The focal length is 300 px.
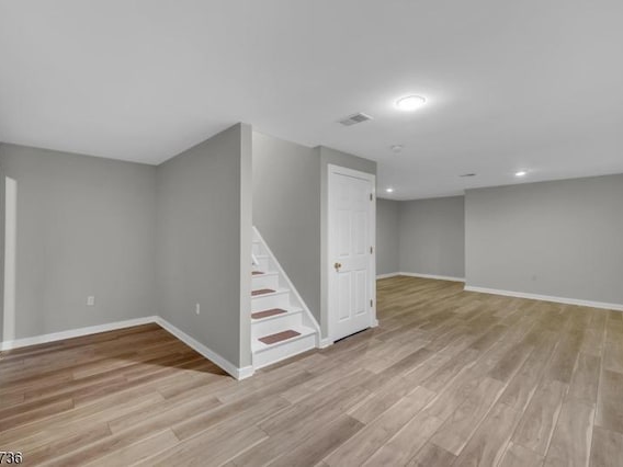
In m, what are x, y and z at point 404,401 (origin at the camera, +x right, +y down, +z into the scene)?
(0.75, 1.37, 2.43)

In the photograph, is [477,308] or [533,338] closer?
[533,338]

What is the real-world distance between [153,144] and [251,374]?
9.41 feet

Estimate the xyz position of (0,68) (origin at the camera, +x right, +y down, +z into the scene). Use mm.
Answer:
(-2023, -1074, 1971)

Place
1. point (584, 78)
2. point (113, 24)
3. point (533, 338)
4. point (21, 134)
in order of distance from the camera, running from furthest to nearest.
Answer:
point (533, 338)
point (21, 134)
point (584, 78)
point (113, 24)

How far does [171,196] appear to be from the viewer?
4206 millimetres

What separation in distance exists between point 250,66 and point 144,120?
1.50 meters

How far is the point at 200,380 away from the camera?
2.79m

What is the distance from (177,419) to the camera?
7.27 ft

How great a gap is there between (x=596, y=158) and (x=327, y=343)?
4602mm

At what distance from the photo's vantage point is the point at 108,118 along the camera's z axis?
2.84 m

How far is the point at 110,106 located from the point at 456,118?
3.07 m

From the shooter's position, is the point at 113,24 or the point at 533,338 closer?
the point at 113,24

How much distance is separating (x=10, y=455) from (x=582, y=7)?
13.1ft

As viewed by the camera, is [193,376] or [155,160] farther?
[155,160]

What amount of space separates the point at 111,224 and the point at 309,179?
293 cm

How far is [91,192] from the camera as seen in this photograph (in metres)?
4.14

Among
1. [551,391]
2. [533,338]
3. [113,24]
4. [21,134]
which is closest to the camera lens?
[113,24]

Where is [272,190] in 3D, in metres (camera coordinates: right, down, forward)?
(-0.56, -0.62, 4.34)

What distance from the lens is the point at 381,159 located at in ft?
14.3

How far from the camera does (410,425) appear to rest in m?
2.13

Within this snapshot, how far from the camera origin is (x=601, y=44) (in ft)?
5.51

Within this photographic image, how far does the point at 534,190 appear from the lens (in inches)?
246
